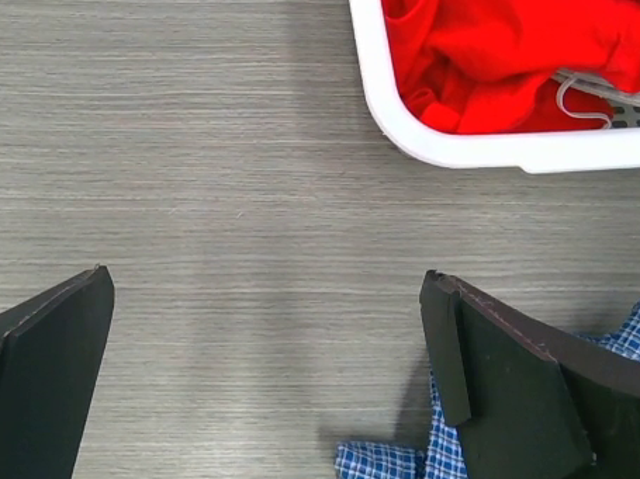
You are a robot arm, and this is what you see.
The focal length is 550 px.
> What's the distance from my viewpoint to the spot at pixel (516, 6)? Report lengths in mm.
It's roughly 233 mm from the lens.
> Need depth of the spot at pixel (320, 285) from the camera. Report lengths in mm.
317 mm from the camera.
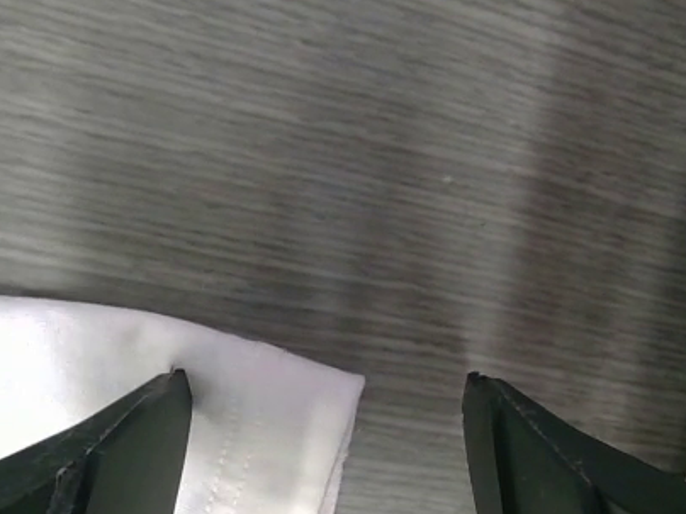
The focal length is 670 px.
> What's the distance from my viewpoint to the spot at pixel (213, 141)? Report lengths in mm.
It's roughly 143 mm from the lens.
> Need depth of the spot at pixel (267, 302) from the camera. Report lengths in mm.
151 mm from the camera.
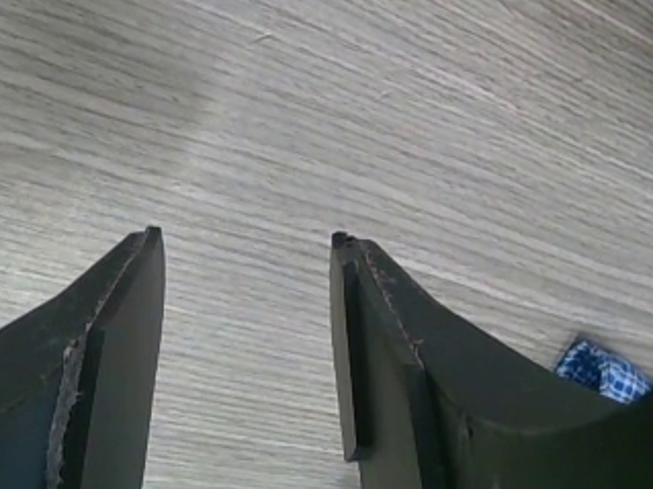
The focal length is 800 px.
> What's the distance from my viewpoint to the spot at pixel (543, 254)? Report lengths in mm.
It's roughly 266 mm from the lens.
> Need depth of the spot at pixel (70, 334) from the camera. Report lengths in mm.
93 mm from the camera.
